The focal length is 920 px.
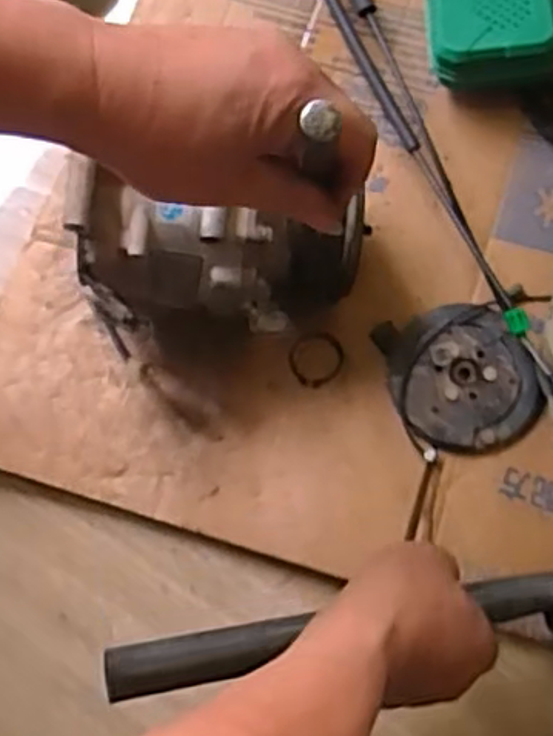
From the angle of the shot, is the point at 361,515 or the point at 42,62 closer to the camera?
the point at 42,62

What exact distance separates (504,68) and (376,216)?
14.6cm

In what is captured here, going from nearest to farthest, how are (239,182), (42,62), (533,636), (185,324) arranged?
(42,62) < (239,182) < (533,636) < (185,324)

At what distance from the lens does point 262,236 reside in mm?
563

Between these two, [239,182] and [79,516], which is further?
[79,516]

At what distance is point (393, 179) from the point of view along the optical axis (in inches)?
27.42

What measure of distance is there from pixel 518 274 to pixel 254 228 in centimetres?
21.8

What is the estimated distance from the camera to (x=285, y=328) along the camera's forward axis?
2.177ft

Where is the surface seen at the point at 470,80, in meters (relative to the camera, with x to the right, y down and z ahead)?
(0.145, -0.216, 0.663)

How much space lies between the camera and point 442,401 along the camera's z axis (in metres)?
0.632

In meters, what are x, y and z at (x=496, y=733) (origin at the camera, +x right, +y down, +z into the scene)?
(0.140, 0.230, 0.596)

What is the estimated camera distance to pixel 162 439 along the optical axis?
0.655 meters

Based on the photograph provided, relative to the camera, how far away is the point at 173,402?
666 mm

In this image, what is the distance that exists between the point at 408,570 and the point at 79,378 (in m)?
0.297

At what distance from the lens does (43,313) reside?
2.256 feet

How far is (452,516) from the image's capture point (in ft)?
2.036

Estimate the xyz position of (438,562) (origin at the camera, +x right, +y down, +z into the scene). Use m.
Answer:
(0.087, 0.104, 0.499)

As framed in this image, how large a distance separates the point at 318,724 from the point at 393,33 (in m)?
0.546

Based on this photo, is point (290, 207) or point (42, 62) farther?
point (290, 207)

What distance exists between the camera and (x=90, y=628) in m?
0.637

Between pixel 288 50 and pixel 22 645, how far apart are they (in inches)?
17.69

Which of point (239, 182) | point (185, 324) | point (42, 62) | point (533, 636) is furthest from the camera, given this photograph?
point (185, 324)

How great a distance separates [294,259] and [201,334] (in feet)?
0.347
